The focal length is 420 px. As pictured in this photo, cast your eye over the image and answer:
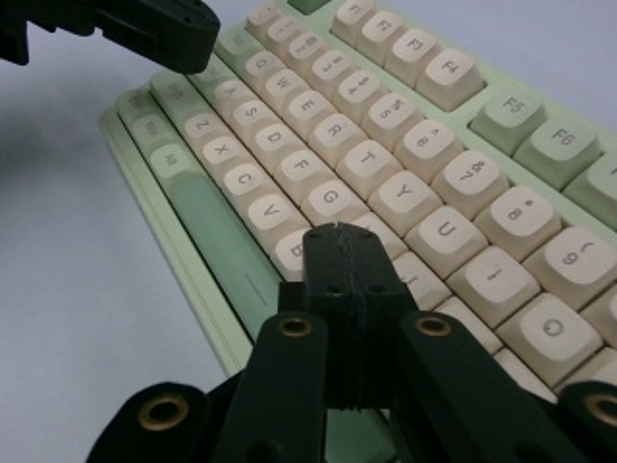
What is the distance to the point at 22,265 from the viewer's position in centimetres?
18.8

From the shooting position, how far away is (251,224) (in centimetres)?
14.3

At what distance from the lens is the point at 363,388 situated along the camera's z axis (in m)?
0.07

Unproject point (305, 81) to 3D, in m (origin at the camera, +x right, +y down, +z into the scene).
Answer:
(-0.001, -0.063, 0.176)

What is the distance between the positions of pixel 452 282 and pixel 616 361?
0.04 meters

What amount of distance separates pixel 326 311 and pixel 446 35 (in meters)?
0.20

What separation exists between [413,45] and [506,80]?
0.04 m

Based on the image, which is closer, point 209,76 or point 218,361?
point 218,361

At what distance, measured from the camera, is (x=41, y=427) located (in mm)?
147

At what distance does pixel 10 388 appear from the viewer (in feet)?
0.51

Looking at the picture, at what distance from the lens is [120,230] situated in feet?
0.62

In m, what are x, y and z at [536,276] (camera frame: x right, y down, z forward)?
(0.063, 0.012, 0.116)

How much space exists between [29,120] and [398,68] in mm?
220

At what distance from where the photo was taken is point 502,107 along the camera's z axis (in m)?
0.14

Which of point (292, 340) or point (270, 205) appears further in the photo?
point (270, 205)

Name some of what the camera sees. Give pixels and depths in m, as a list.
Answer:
- green space bar [213, 236]: 0.145 m
- keyboard [375, 163]: 0.144 m

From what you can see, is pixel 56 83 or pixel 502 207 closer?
pixel 502 207

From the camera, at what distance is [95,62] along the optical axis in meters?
0.27
